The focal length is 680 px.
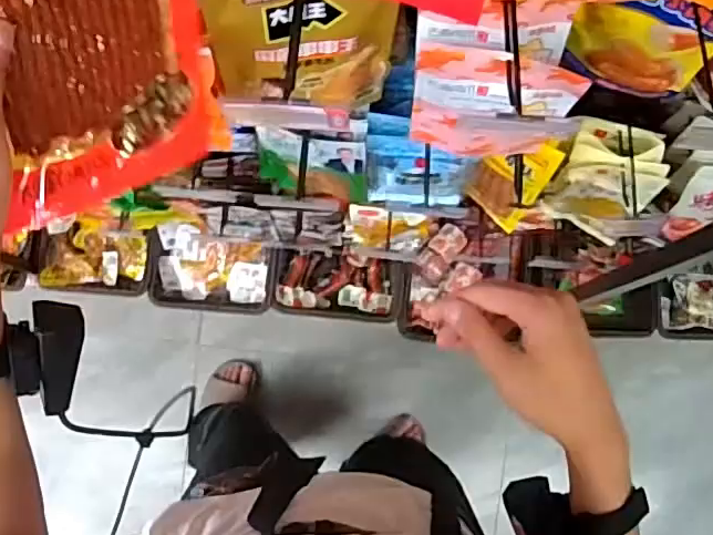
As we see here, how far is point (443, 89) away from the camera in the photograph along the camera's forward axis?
636 millimetres

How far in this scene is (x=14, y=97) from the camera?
1.188ft

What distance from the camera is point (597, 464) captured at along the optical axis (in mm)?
428

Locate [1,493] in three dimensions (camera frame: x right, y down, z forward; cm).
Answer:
(-21.9, 15.0, 37.5)

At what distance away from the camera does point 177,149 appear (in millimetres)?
470

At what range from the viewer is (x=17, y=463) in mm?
384

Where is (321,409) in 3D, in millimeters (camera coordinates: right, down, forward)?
(-84, 360, 1712)

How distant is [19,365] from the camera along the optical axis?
363mm

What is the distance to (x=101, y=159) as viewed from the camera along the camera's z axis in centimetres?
42.2

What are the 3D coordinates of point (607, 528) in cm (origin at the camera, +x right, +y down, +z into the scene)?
(18.1, 18.3, 43.3)

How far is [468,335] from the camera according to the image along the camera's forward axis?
1.540 feet

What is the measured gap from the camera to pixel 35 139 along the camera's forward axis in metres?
0.384
